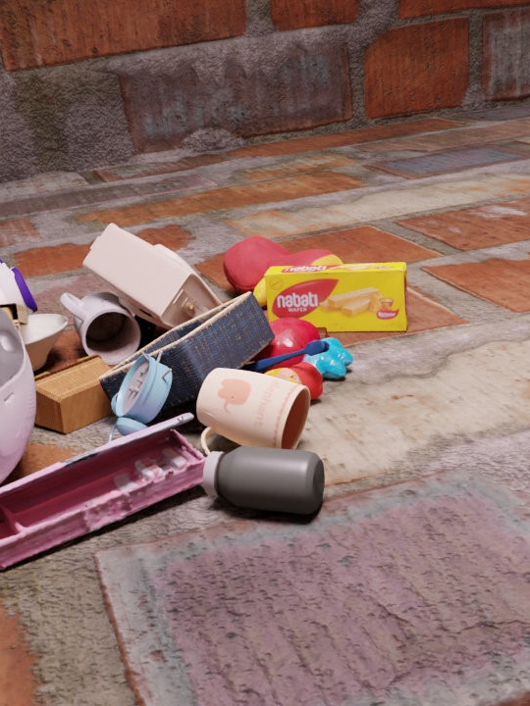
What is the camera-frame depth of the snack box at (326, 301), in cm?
129.8
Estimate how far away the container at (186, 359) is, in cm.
109.9
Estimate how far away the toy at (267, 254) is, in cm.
146.3
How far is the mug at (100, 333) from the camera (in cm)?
130.0
